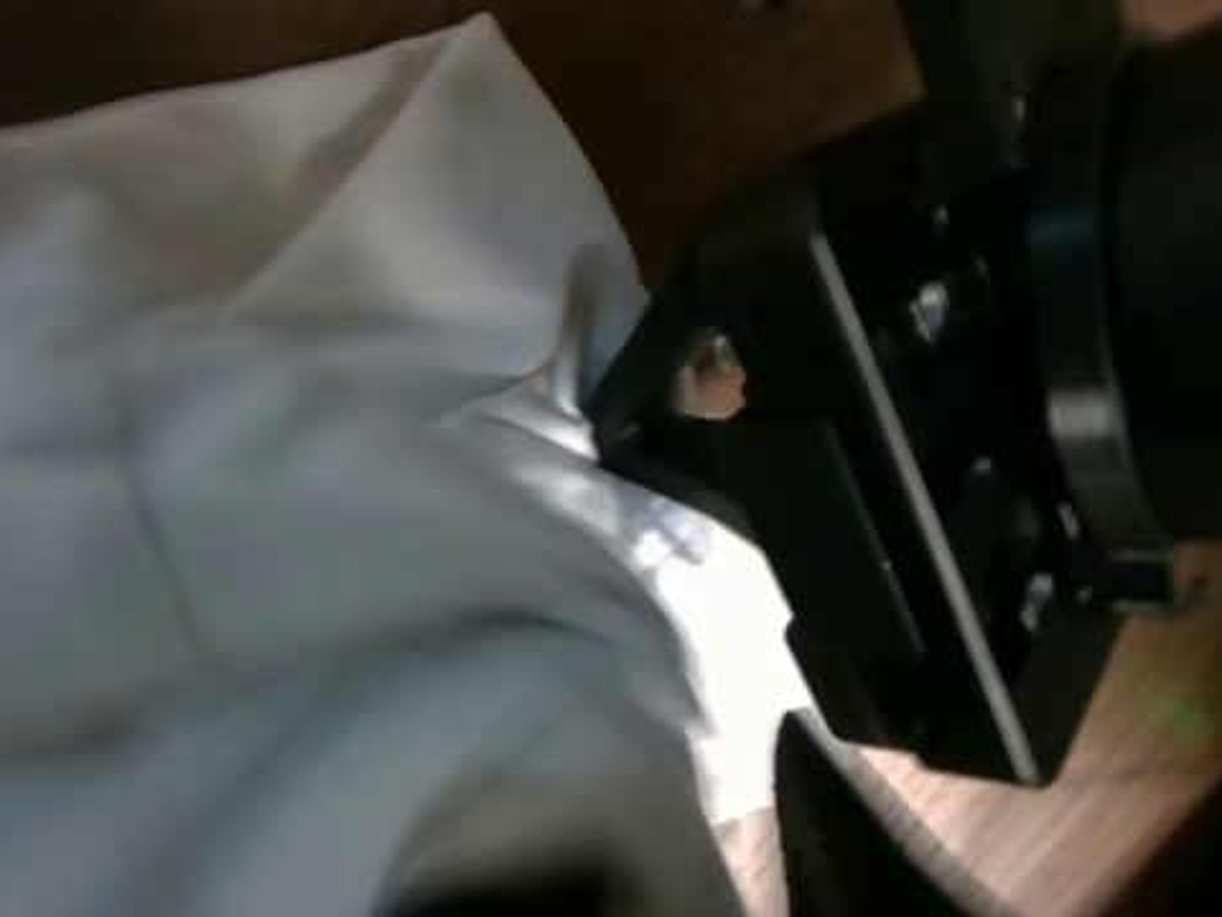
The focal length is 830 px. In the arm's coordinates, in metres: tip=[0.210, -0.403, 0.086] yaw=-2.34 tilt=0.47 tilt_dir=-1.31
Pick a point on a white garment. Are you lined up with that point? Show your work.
White garment: at (281, 661)
Spot straight below the gripper: (595, 612)
Offset right in the image: about -0.058 m
Offset up in the image: about -0.008 m
Image right, in the arm's axes = (cos(yaw), sin(yaw)) = (cos(-2.34), sin(-2.34)) = (-0.696, -0.718)
Image up, in the arm's axes = (-sin(yaw), cos(yaw)) = (0.718, -0.696)
Move = offset right * image right + offset up * image up = -0.058 * (-0.696, -0.718) + (-0.008) * (0.718, -0.696) = (0.035, 0.047) m
New position = tip + move = (0.210, -0.403) + (0.035, 0.047) = (0.245, -0.356) m
Distance to move = sqrt(0.035^2 + 0.047^2) = 0.059 m
Lined up (within 0.02 m)? 0.059 >= 0.02, so no
